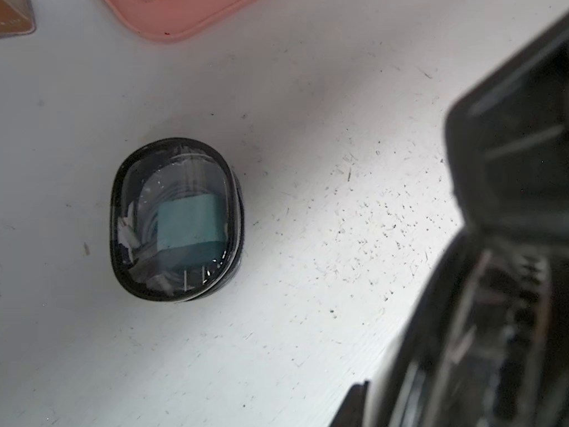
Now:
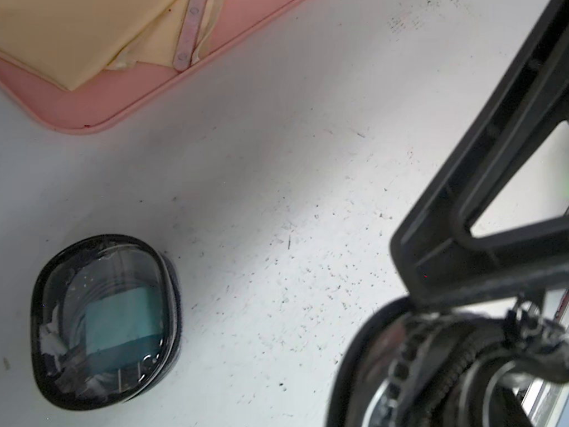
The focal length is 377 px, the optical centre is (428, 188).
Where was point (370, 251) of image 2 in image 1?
[428, 195]
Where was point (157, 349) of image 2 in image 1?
[221, 256]
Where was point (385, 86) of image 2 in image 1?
[457, 27]
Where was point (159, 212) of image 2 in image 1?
[228, 127]
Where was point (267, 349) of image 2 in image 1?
[321, 276]
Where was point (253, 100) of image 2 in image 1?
[324, 27]
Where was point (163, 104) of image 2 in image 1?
[238, 21]
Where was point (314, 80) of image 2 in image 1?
[385, 13]
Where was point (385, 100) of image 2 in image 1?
[456, 42]
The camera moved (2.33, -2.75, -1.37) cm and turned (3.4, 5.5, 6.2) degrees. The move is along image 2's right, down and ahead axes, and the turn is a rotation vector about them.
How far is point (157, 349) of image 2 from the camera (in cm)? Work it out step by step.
In image 1: (221, 256)
Lens distortion: small, but non-square pixels can throw off triangulation
Depth ≈ 25.2 cm
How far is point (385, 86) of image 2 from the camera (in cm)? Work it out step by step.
In image 1: (457, 27)
Lens distortion: small, but non-square pixels can throw off triangulation
Depth ≈ 41.0 cm
